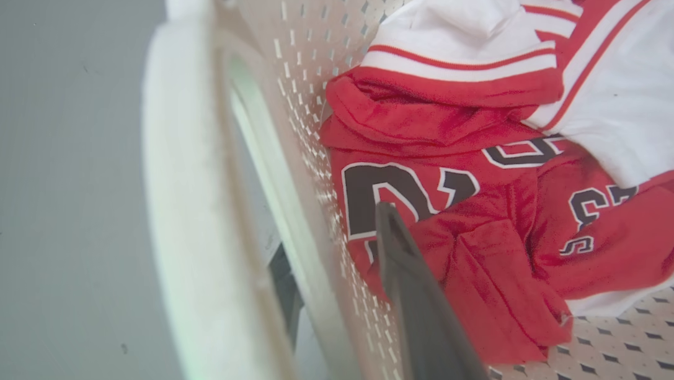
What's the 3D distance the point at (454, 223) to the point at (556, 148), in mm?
83

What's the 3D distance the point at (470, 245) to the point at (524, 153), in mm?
70

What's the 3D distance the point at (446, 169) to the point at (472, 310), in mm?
90

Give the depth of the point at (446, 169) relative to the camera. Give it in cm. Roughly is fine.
20

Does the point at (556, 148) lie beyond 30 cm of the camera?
nope

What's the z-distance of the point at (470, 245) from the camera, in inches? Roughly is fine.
7

